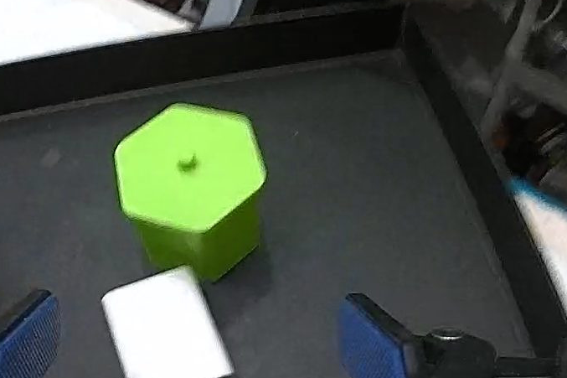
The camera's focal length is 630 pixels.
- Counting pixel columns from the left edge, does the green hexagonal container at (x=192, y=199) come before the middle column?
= yes
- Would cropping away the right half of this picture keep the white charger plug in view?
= yes
